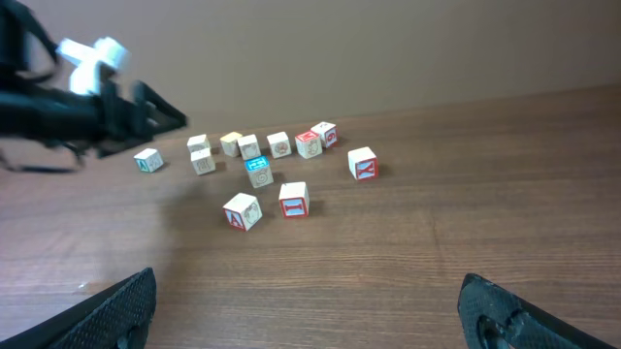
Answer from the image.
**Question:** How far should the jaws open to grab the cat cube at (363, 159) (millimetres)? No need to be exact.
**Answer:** 36

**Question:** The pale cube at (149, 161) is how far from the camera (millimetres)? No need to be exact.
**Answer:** 535

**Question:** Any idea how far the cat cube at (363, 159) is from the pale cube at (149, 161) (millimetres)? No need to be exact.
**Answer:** 366

